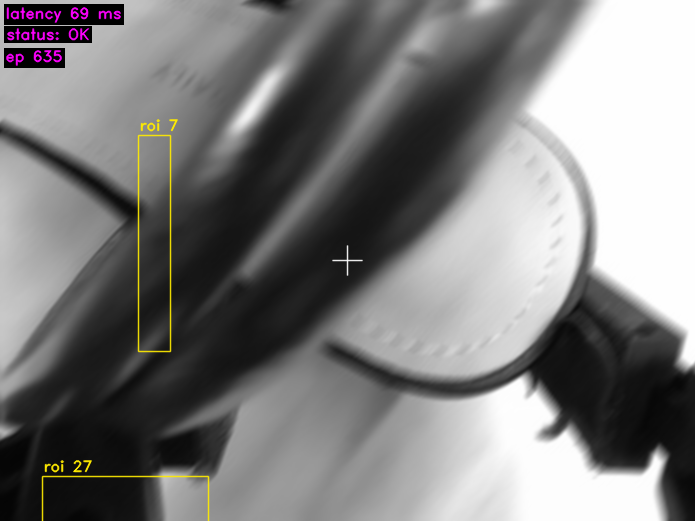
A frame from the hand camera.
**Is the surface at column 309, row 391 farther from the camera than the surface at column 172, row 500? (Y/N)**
Y

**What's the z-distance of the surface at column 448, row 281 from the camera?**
8.0cm

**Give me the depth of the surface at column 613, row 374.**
7.0cm

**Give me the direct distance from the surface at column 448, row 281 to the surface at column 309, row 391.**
6.6cm

